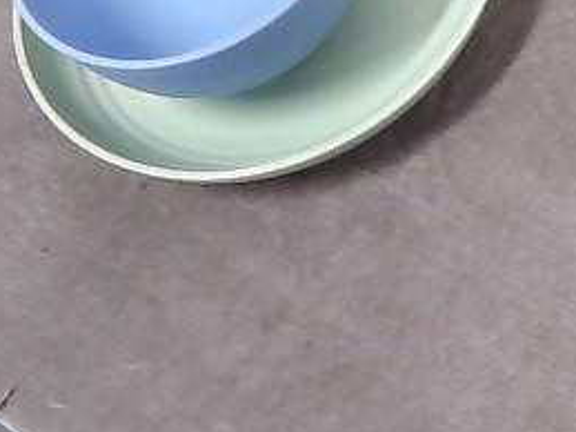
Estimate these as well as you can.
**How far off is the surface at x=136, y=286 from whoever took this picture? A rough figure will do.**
Around 39 cm.

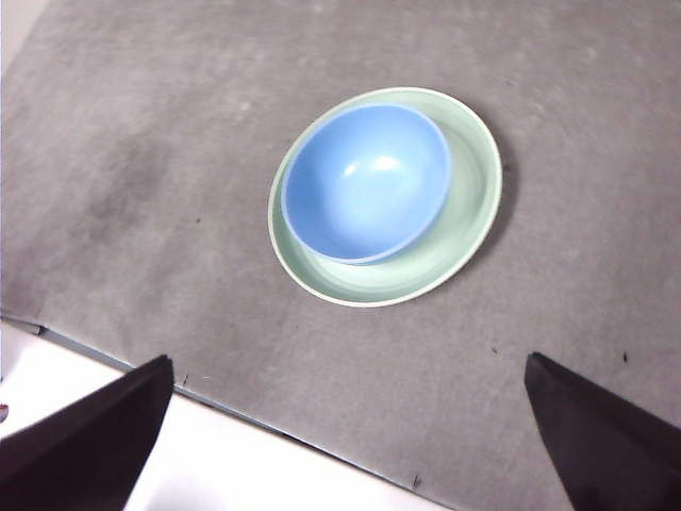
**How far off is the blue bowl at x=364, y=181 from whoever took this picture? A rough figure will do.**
Around 44 cm.

